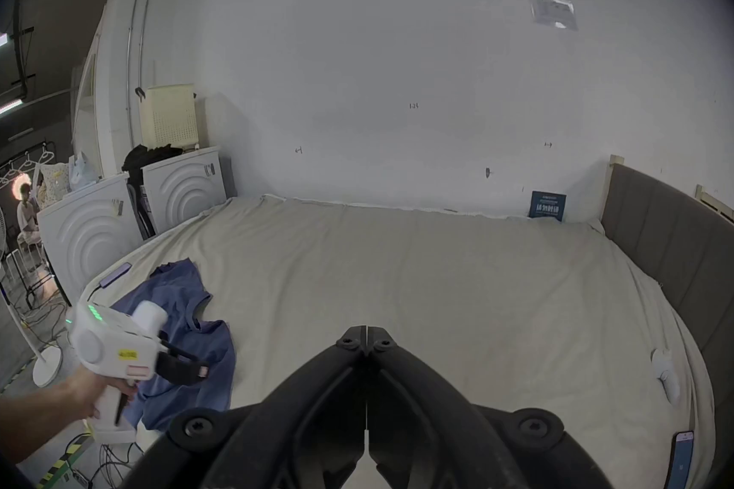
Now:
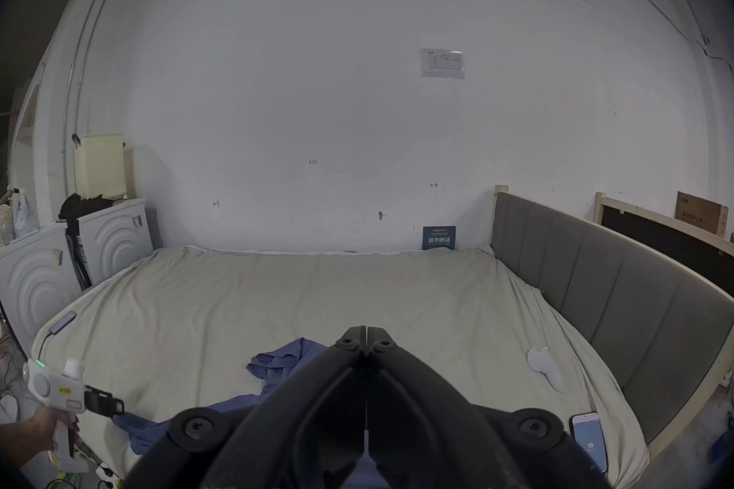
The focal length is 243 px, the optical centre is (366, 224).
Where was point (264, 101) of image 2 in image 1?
[354, 40]
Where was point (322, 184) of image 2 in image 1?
[423, 131]
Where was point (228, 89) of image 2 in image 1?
[311, 29]
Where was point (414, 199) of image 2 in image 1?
[526, 158]
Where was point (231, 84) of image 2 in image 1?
[314, 24]
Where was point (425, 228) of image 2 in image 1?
[535, 193]
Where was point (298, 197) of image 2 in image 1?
[395, 145]
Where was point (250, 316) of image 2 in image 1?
[340, 276]
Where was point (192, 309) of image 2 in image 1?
[267, 264]
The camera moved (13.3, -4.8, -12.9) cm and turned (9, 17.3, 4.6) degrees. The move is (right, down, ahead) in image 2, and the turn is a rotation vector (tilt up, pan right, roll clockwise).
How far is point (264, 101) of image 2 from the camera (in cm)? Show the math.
Same point in image 1: (354, 40)
Lens distortion: too large to triangulate
Depth by eye ~ 112.7 cm
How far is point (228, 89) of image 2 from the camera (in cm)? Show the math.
Same point in image 1: (311, 29)
Lens distortion: too large to triangulate
Depth by eye ~ 111.1 cm
